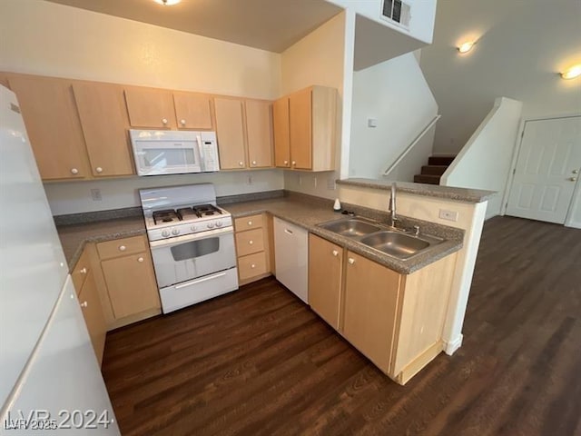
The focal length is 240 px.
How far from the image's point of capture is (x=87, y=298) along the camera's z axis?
1651mm

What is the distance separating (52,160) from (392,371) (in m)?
2.96

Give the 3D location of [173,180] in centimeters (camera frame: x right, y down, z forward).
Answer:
(-131, -42, 265)

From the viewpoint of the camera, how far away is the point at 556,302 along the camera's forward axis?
233 centimetres

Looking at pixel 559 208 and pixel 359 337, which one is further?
pixel 559 208

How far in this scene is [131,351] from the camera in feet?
6.27

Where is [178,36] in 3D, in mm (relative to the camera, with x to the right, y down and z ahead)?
(-1142, -1845, 2400)

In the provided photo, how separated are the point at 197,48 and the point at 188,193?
155 centimetres

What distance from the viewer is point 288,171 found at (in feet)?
10.7

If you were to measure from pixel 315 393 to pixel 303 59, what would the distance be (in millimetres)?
3097

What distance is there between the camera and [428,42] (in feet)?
8.66

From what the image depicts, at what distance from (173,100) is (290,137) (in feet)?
3.80

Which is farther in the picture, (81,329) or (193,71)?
(193,71)

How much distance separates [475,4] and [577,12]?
125 cm

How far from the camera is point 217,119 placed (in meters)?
2.42

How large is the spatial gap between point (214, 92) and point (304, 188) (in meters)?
1.51

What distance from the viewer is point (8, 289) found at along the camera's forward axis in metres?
0.61

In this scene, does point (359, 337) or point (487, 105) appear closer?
point (359, 337)

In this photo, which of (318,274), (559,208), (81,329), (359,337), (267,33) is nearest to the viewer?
(81,329)

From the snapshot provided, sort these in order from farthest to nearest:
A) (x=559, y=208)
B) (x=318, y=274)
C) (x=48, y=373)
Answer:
(x=559, y=208), (x=318, y=274), (x=48, y=373)

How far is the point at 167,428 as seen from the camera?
54.3 inches

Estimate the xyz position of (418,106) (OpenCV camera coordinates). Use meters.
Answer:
(2.51, -2.18, 4.61)

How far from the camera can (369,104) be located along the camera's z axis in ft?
12.8
